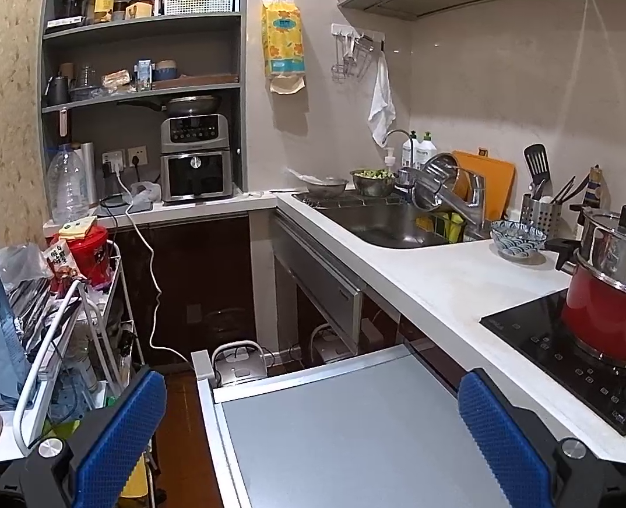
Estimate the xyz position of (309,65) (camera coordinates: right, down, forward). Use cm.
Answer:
(-1.3, -72.6, 124.1)

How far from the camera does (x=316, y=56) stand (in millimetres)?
1237

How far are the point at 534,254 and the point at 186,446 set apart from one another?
1.325 metres

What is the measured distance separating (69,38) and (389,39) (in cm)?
127.7

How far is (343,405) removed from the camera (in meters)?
0.505

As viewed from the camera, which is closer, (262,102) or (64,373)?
(64,373)

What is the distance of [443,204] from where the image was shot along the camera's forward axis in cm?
114.2

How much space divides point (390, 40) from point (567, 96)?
0.815m

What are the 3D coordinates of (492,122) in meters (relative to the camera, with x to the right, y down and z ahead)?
(0.600, -0.450, 1.040)

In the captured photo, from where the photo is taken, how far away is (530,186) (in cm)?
87.8

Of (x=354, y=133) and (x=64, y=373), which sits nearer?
(x=64, y=373)

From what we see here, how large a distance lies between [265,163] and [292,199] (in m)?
0.207

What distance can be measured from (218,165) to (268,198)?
22.1 centimetres

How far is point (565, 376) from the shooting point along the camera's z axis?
1.180ft

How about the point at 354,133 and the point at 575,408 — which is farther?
the point at 354,133

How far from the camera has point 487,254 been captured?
0.776 m

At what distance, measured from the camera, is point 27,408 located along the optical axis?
0.387 m

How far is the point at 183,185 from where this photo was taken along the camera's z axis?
1.190 metres

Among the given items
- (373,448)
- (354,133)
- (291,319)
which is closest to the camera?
(373,448)

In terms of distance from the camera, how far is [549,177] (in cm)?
86.8

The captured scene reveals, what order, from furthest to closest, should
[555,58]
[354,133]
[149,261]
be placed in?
[354,133]
[149,261]
[555,58]

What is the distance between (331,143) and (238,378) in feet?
3.293

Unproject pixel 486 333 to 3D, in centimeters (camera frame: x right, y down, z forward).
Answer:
(25.5, 11.4, 47.3)
